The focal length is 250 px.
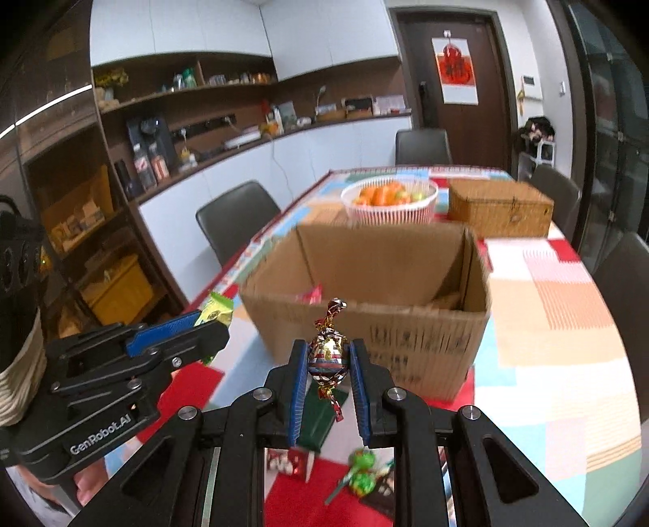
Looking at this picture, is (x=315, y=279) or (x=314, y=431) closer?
(x=314, y=431)

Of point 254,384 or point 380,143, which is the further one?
point 380,143

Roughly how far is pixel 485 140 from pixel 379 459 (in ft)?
8.17

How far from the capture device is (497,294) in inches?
13.44

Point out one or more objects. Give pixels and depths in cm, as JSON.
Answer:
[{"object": "foil-wrapped candy", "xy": [327, 356], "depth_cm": 10.4}, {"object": "green lollipop", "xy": [363, 484], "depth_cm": 17.4}, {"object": "box", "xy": [405, 336], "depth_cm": 18.6}, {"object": "packet", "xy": [215, 310], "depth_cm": 13.5}]

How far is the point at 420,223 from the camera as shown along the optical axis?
0.899 feet

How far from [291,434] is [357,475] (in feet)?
0.63

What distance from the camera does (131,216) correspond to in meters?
0.79

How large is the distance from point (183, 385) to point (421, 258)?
0.40m

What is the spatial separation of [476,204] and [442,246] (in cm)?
25.4

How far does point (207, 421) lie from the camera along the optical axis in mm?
62

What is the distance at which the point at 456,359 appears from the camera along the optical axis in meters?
0.18

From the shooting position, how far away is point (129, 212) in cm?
78.5

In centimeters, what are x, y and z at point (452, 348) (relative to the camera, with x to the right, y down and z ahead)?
(9.8, 5.4, 17.5)

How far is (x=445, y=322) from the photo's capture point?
0.16 metres

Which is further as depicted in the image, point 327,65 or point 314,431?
point 327,65

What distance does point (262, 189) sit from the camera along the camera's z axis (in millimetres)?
1019

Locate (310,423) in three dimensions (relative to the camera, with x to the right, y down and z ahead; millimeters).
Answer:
(-20, 162, 246)
